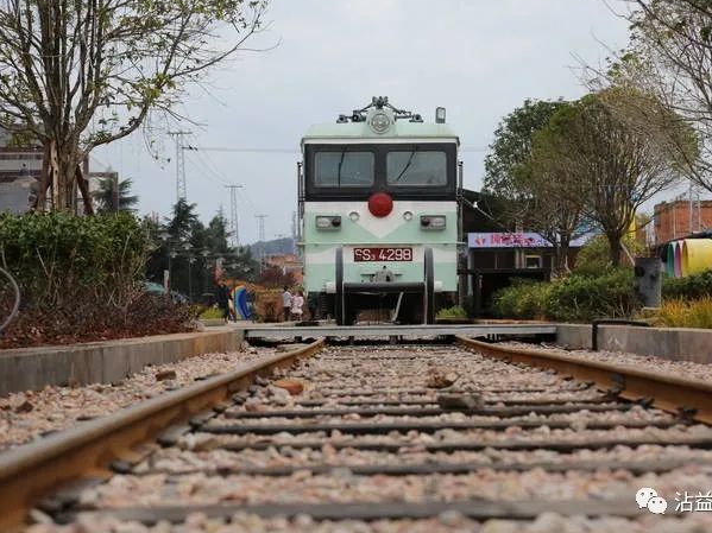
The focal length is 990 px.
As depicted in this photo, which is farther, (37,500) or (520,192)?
(520,192)

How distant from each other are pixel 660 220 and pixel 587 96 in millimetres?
34887

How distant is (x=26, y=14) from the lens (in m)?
13.4

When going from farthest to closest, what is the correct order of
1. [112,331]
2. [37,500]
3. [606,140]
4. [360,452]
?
[606,140], [112,331], [360,452], [37,500]

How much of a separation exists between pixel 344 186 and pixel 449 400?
10.1 metres

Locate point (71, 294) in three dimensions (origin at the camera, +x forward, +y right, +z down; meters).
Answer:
(10.71, -3.07, 0.31)

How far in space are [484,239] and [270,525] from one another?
139ft

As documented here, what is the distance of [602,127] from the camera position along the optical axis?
81.2ft

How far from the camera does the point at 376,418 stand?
204 inches

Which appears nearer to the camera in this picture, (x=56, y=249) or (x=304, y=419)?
(x=304, y=419)

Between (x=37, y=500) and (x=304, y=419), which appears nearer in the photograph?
(x=37, y=500)

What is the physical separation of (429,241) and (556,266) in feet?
68.5

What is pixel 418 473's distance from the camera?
3.55 meters

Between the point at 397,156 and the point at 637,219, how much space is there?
1186 inches

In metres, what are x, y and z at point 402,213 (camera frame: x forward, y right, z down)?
(15.09, 0.71, -0.82)

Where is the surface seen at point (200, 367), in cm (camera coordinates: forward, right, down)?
(924, -145, 94)

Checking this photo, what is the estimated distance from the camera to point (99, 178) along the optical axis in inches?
2324

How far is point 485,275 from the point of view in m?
25.0

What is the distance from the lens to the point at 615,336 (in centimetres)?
1133

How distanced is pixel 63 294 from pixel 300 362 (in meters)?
2.90

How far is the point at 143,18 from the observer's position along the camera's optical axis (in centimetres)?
1401

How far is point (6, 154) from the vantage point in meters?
54.8

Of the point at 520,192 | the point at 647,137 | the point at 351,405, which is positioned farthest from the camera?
the point at 520,192
